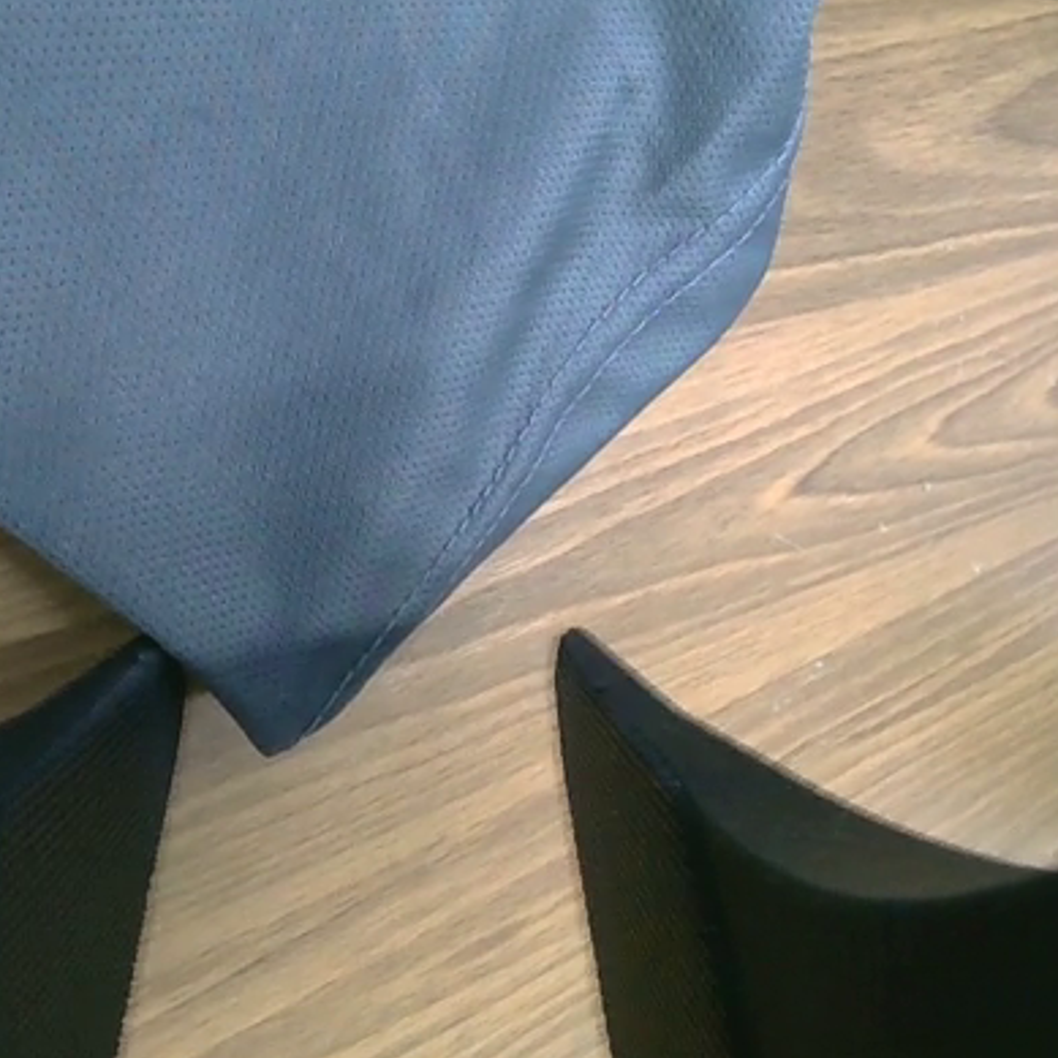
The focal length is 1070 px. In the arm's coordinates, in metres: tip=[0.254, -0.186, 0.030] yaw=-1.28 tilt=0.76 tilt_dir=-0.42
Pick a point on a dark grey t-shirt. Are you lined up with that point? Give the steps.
Dark grey t-shirt: at (246, 213)
Spot straight below the gripper: (325, 626)
Offset right in the picture ≈ -0.008 m
Offset up in the picture ≈ 0.059 m
Picture right, in the arm's axes = (cos(yaw), sin(yaw)) = (cos(-1.28), sin(-1.28)) = (0.287, -0.958)
Picture up, in the arm's axes = (-sin(yaw), cos(yaw)) = (0.958, 0.287)
Move = offset right * picture right + offset up * picture up = -0.008 * (0.287, -0.958) + 0.059 * (0.958, 0.287) = (0.054, 0.025) m
New position = tip + move = (0.254, -0.186) + (0.054, 0.025) = (0.308, -0.161) m
Length of the move = sqrt(0.054^2 + 0.025^2) = 0.060 m
Lined up (within 0.02 m)? 0.060 >= 0.02, so no
